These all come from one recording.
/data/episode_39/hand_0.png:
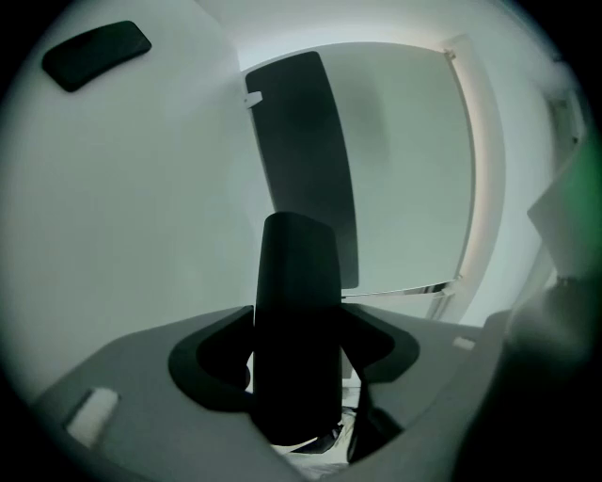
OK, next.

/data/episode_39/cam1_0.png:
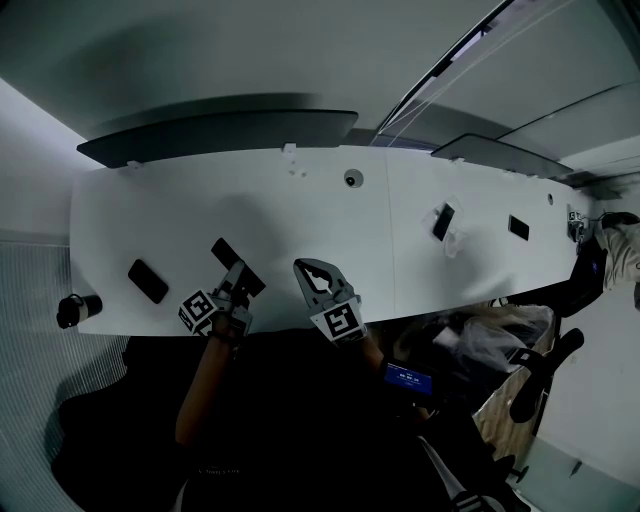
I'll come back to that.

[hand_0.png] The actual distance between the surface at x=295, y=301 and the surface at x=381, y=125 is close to 58.3 cm.
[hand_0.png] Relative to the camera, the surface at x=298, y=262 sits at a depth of 10.4 cm.
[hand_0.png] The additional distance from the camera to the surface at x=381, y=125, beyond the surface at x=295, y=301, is 27.0 cm.
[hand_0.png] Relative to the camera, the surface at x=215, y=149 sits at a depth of 21.8 cm.
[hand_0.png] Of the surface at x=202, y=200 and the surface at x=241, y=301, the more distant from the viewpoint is the surface at x=241, y=301.
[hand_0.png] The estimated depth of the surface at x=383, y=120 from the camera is 35.7 cm.
